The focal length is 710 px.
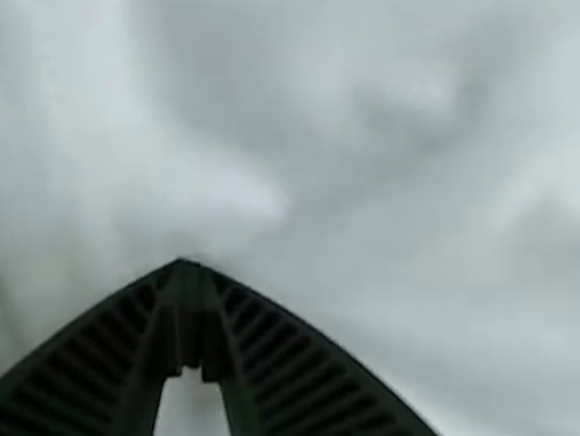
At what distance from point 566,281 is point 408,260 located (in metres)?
0.028

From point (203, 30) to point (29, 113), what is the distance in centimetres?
3.2

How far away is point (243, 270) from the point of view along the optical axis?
0.129 metres

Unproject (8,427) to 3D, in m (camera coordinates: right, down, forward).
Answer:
(-0.034, 0.025, 0.087)

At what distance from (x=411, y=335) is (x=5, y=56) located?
8.6 cm

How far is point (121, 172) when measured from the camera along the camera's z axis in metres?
0.122

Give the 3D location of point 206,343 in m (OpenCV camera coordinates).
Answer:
(-0.013, 0.020, 0.114)

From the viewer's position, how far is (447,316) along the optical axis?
134 millimetres

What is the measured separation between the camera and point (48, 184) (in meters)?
0.119

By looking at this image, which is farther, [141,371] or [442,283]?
[442,283]

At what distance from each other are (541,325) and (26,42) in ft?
0.335

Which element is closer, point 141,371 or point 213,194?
point 141,371

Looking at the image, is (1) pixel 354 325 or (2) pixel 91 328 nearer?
(2) pixel 91 328

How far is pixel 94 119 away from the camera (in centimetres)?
11.9

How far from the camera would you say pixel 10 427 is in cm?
8.7

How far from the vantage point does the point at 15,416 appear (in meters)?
0.088

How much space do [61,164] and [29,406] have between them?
0.145 ft

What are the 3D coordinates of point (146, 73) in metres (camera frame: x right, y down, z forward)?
(-0.024, -0.024, 0.119)

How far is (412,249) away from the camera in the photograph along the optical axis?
131mm

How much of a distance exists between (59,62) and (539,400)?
0.105 m

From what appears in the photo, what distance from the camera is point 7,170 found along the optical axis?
0.117 metres
